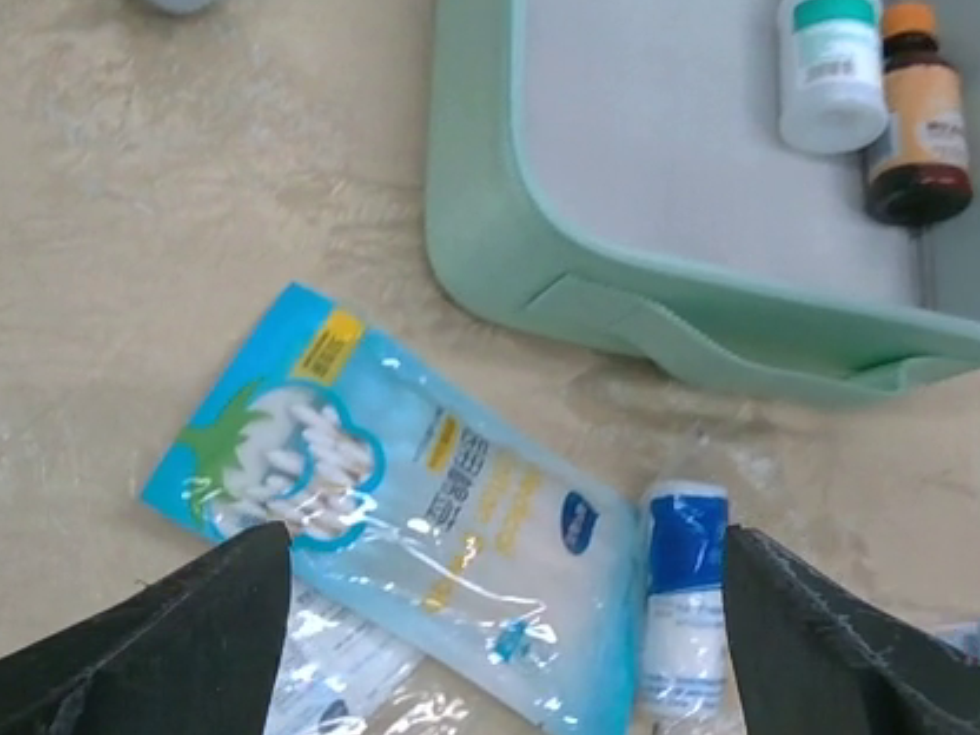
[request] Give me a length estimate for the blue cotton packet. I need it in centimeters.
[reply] 16.8
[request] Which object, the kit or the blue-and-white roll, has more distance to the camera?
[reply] blue-and-white roll
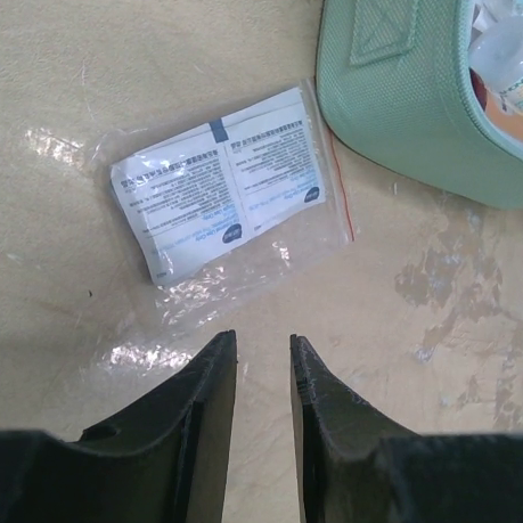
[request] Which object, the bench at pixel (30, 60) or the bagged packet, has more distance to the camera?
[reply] bagged packet
